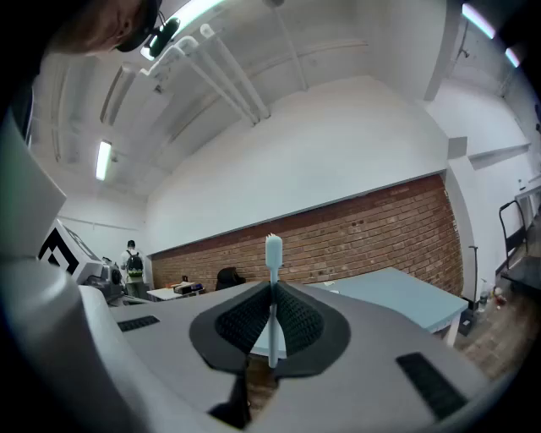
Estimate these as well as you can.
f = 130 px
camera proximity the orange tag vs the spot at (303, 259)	Not in frame.
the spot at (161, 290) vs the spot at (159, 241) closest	The spot at (161, 290).
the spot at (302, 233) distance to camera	122 centimetres.
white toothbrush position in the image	(274, 252)
